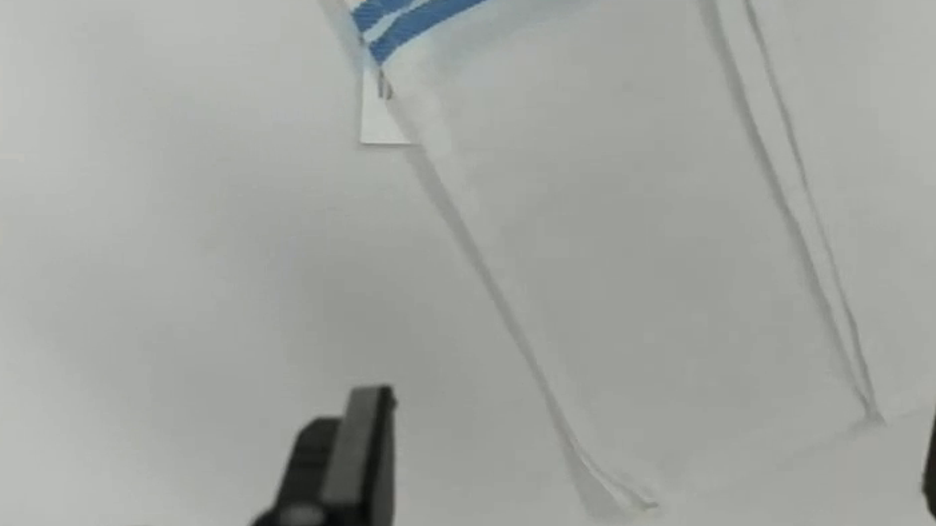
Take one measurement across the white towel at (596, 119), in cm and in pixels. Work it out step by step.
Physical size: about 12.6 cm
Endpoints: (450, 197), (724, 53)
Size in the image = sqrt((724 - 450)^2 + (197 - 53)^2) = 310 px
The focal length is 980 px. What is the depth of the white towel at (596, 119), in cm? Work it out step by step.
Depth = focal length * physical size / size in the image = 980 * 12.6 / 310 = 39.8 cm
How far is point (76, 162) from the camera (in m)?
0.39
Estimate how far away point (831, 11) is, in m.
0.39
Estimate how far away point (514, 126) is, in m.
0.41
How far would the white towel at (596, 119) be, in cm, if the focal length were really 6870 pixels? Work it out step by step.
Depth = focal length * physical size / size in the image = 6870 * 12.6 / 310 = 279.2 cm
